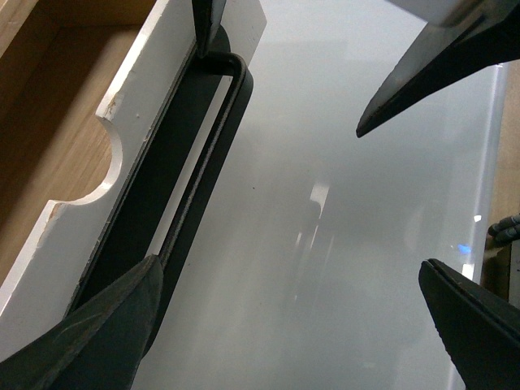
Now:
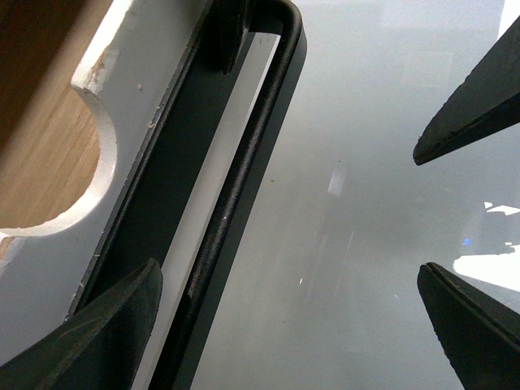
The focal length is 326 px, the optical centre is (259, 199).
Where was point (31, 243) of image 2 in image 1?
[70, 208]
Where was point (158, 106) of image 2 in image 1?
[150, 127]
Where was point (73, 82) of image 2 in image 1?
[96, 114]
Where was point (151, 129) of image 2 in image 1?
[145, 142]
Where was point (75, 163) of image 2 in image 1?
[93, 171]
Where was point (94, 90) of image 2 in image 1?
[109, 118]
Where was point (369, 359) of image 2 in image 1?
[329, 332]
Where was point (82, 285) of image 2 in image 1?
[99, 240]
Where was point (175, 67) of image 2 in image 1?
[161, 102]
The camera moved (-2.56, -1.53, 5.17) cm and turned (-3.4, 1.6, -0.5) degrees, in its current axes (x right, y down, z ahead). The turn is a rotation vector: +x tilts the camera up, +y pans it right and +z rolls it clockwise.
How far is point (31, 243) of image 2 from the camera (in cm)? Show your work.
In image 1: (70, 208)
Lens distortion: small
Corrected for the turn = (70, 208) rotated by (3.4, -1.6, 0.5) degrees = (58, 187)
Parallax in y = 187 − 243 = -56 px
Pixels from centre = 187 − 199 = -12 px
Depth = (focal length × move down − pixels from centre × move ahead) / parallax = (326 × (-1.53) − (-12) × 5.17) / (-56) = (-498.78 − (-62.04)) / (-56) = -436.74 / (-56) = 7.8 cm
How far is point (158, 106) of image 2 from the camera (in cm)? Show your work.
In image 1: (150, 127)
Lens distortion: small
Corrected for the turn = (150, 127) rotated by (3.4, -1.6, 0.5) degrees = (139, 105)
Parallax in x = 139 − 158 = -19 px
Pixels from centre = 139 − 259 = -120 px
Depth = (focal length × move right − pixels from centre × move ahead) / parallax = (326 × (-2.56) − (-120) × 5.17) / (-19) = (-834.56 − (-620.4)) / (-19) = -214.16 / (-19) = 11.3 cm
